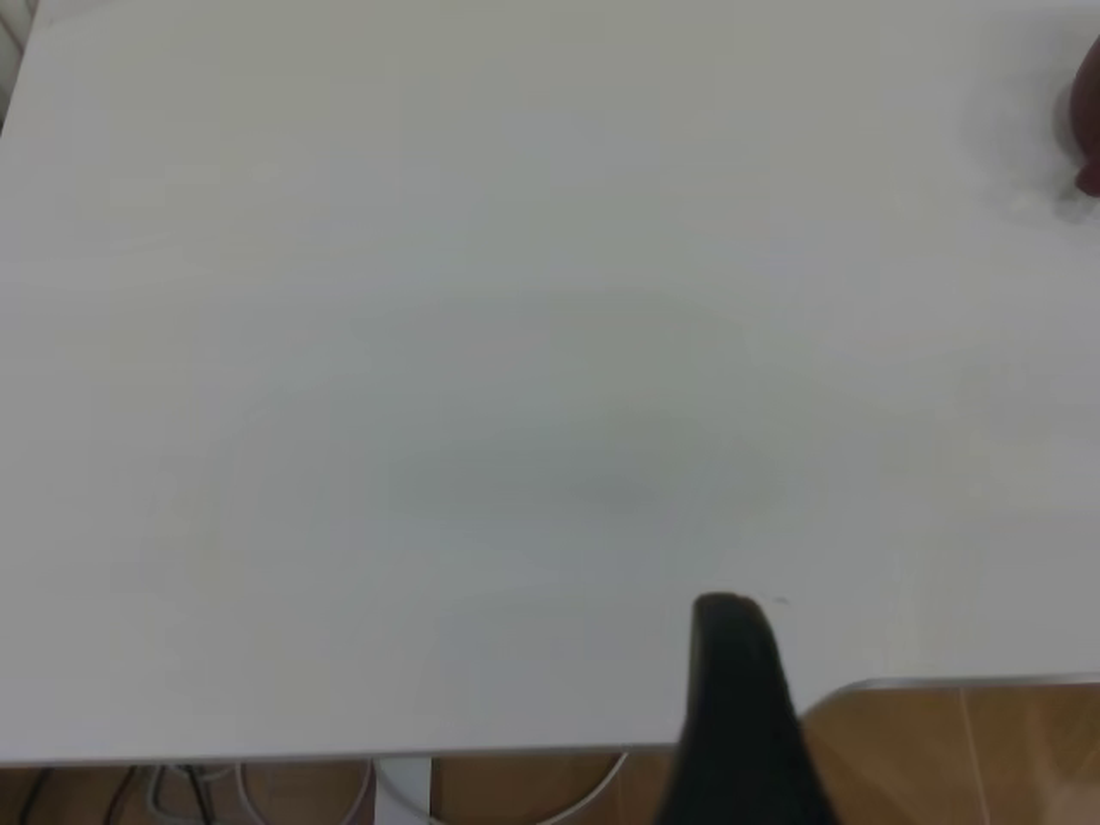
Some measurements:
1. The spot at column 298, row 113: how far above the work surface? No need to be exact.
approx. 0 inches
